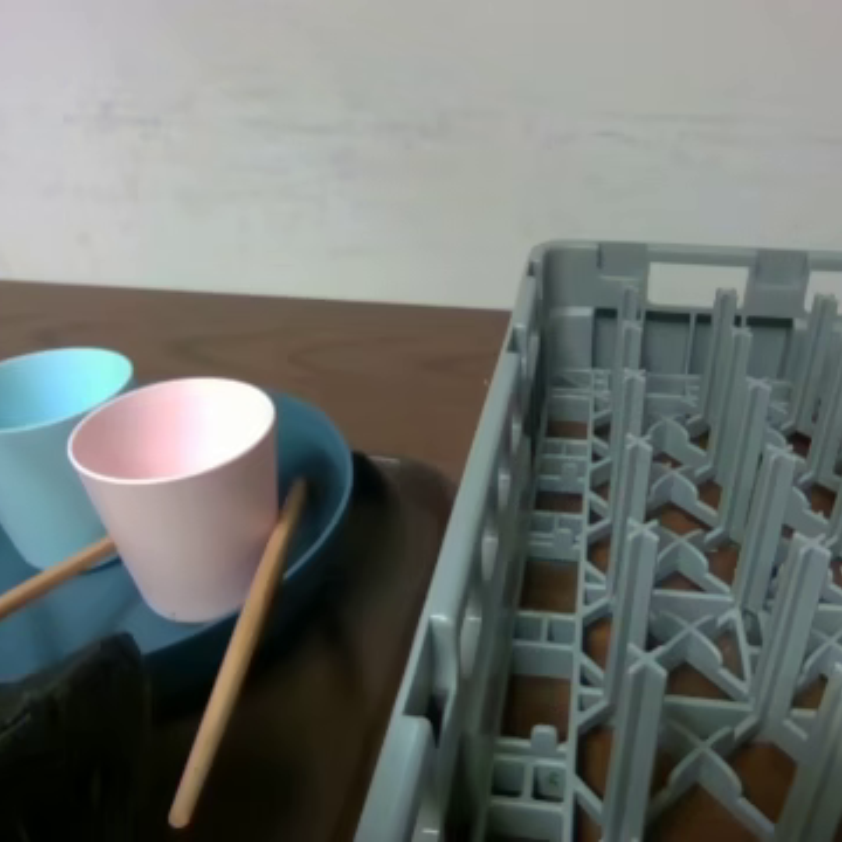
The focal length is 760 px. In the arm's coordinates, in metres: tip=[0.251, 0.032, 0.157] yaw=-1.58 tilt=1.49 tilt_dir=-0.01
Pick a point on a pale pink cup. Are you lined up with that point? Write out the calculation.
Pale pink cup: pixel (176, 445)
Spot straight below the gripper: below the picture
Gap right in the picture ~ -0.145 m
Gap up in the picture ~ 0.214 m
Picture right, in the arm's axes = (cos(yaw), sin(yaw)) = (cos(-1.58), sin(-1.58)) = (-0.009, -1.000)
Picture up, in the arm's axes = (-sin(yaw), cos(yaw)) = (1.000, -0.009)
Move = gap right * picture right + gap up * picture up = -0.145 * (-0.009, -1.000) + 0.214 * (1.000, -0.009) = (0.215, 0.143) m
New position = tip + move = (0.251, 0.032) + (0.215, 0.143) = (0.466, 0.175) m
Length of the move = sqrt(0.215**2 + 0.143**2) = 0.258 m
Lined up (within 0.02 m)? 0.258 >= 0.02, so no
